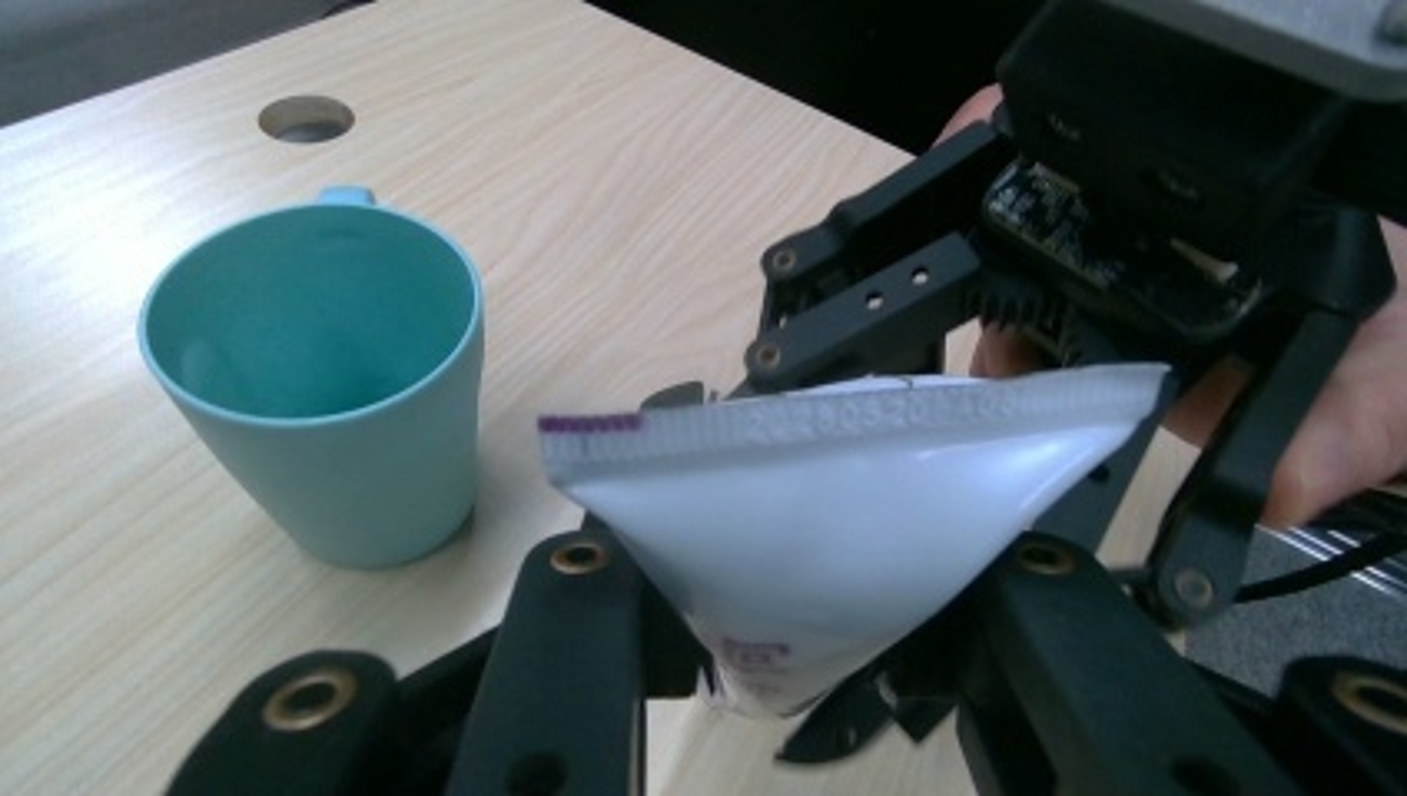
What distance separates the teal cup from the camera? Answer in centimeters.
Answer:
Roughly 25.3 cm
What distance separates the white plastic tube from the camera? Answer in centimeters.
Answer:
Roughly 6.7 cm
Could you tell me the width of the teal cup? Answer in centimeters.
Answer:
Roughly 8.7 cm
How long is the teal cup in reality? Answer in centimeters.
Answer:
Roughly 12.4 cm
